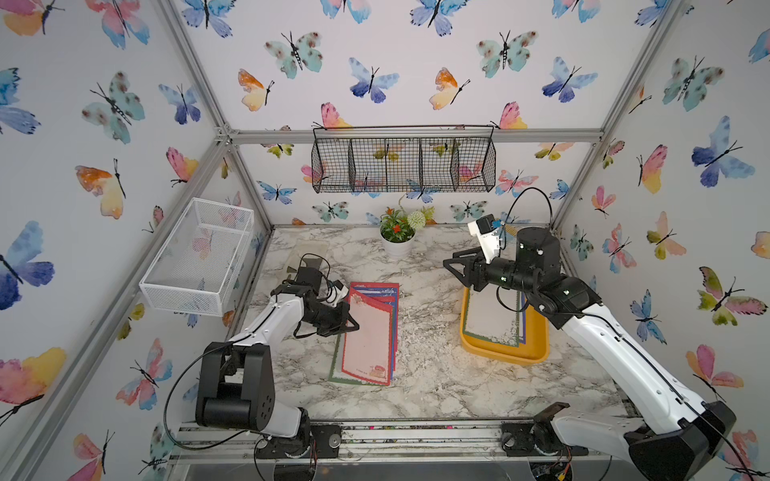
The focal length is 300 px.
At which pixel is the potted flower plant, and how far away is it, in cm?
(398, 228), 101.6 cm
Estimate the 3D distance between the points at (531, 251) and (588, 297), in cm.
11.6
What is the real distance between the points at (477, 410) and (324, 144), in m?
0.895
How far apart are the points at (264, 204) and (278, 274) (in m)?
0.301
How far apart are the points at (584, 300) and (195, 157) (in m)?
1.003
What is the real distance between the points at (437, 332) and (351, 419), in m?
0.343
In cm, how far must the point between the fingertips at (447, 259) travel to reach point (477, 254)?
8.4
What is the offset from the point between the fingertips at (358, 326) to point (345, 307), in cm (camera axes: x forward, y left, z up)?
-7.1, 2.4, 6.8
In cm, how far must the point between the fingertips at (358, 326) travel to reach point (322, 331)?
10.7
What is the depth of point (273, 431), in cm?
55.3
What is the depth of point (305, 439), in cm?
67.2
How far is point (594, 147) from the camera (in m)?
0.978
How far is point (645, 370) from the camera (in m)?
0.425
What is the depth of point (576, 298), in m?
0.498
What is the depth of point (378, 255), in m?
1.135
